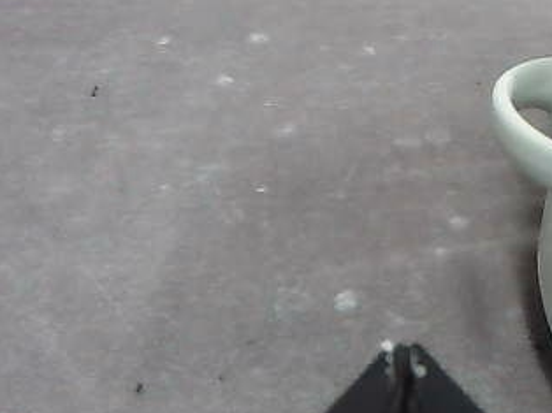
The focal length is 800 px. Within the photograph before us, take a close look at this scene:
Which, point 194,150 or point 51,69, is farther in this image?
point 51,69

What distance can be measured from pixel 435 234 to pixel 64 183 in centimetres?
18.9

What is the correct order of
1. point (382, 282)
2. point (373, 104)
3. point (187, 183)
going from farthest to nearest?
point (373, 104)
point (187, 183)
point (382, 282)

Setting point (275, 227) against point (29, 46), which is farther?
point (29, 46)

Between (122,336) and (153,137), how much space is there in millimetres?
162

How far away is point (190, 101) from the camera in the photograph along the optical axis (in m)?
0.49

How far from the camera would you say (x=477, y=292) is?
0.32 metres

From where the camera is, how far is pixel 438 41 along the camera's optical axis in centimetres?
54.5

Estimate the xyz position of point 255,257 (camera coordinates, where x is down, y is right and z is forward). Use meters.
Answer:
(0.022, -0.009, 0.357)

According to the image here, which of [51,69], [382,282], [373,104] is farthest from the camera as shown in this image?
[51,69]

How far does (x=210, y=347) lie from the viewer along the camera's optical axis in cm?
31.2

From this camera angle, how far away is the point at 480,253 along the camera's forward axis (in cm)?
34.3

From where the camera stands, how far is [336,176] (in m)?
0.41

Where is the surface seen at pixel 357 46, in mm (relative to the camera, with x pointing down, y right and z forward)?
(-110, 56, 548)

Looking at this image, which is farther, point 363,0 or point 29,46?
point 363,0

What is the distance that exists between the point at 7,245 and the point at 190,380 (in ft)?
0.42

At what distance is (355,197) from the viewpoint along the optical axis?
1.282 ft

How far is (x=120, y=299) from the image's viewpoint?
1.119 ft

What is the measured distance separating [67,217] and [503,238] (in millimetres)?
204

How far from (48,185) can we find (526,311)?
24.6 centimetres

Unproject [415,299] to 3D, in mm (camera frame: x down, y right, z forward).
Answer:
(38, 57, 323)

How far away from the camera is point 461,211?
372mm

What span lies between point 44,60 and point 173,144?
0.510ft
